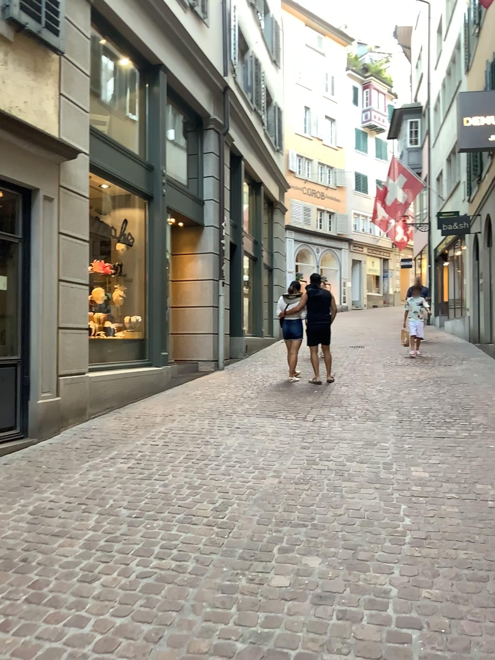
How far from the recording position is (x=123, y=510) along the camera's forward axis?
11.1 feet

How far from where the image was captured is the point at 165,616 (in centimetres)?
228

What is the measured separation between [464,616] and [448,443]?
2570 mm

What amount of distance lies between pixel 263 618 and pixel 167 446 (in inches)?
103

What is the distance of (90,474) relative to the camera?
4.04 m

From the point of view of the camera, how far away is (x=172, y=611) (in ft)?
7.60

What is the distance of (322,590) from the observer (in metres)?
2.43

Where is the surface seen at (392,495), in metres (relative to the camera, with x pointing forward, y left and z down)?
(3.54, -0.94, 1.11)

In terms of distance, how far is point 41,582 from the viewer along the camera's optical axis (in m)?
2.55

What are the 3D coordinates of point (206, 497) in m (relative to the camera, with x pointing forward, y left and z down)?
(3.59, 0.26, 1.14)

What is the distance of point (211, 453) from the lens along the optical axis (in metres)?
4.54

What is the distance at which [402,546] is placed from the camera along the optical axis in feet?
9.25

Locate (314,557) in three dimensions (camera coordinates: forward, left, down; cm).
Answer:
(274, -34, 117)

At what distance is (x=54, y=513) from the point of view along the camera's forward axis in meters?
3.36
